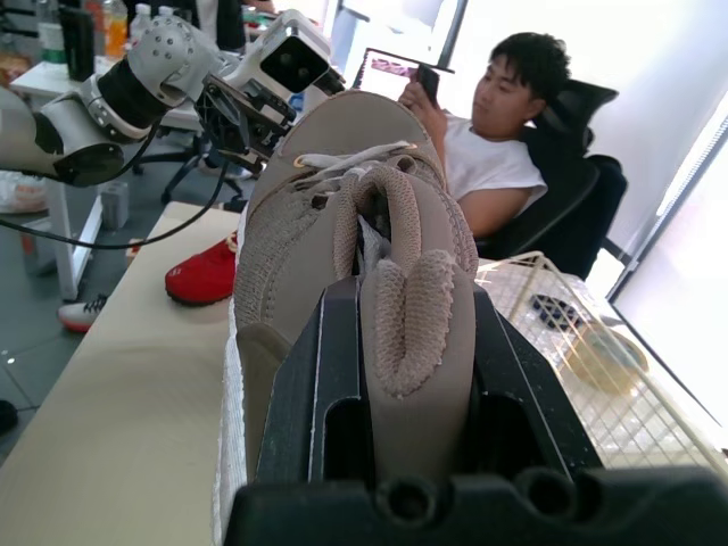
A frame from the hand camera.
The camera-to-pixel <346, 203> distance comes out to 105 mm.
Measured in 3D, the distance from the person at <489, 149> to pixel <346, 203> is 1113 mm.
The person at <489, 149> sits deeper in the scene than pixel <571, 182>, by 182 mm.
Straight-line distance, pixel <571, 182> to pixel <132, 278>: 857 mm.
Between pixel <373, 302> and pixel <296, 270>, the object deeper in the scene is pixel <296, 270>.
